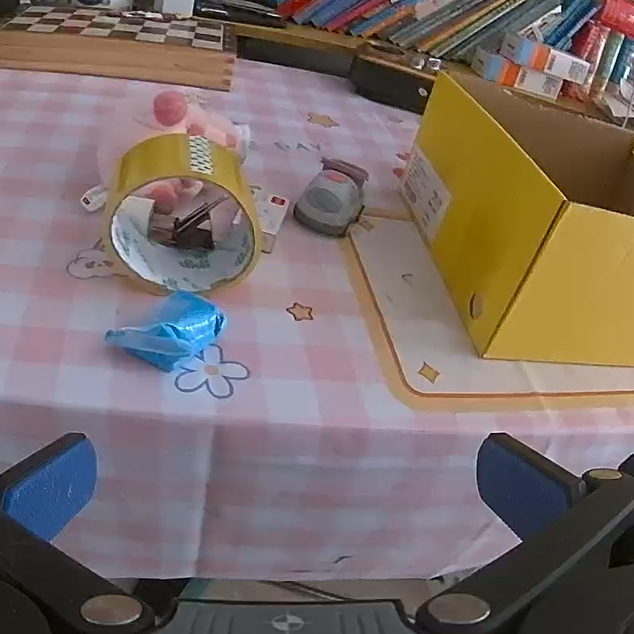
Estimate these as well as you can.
In the real world, the longest dimension of the crumpled blue plastic bag at [165, 332] is about 2.0 in.
From the look of it, the crumpled blue plastic bag at [165, 332] is 11.4 in from the camera.
